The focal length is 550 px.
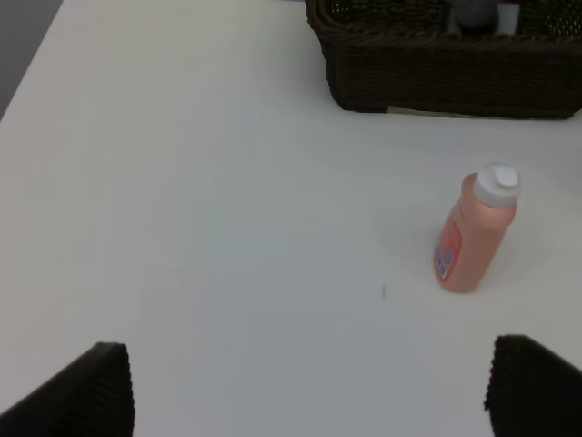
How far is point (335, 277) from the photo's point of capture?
41.9cm

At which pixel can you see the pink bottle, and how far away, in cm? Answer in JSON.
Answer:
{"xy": [474, 238], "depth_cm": 35.5}

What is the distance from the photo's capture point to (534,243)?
44.1 cm

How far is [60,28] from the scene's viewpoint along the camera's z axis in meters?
0.602

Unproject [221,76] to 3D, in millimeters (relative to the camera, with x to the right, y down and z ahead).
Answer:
(-76, -148, 565)

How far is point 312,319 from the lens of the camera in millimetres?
397

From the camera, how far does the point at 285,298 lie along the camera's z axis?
40.8cm

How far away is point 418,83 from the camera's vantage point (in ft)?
1.606

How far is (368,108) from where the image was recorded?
52.8 cm

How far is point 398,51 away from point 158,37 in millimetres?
279

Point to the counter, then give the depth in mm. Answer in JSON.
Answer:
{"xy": [226, 182], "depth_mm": 477}

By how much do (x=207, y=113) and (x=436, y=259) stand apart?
259 mm

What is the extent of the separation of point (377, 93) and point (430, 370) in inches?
10.01

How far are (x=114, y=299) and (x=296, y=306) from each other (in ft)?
0.435

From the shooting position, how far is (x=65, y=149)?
49.3cm

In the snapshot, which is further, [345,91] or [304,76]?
[304,76]

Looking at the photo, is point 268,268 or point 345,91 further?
point 345,91

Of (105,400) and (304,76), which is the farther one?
(304,76)

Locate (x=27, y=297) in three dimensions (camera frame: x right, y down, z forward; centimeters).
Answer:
(-19.4, 5.5, 40.2)
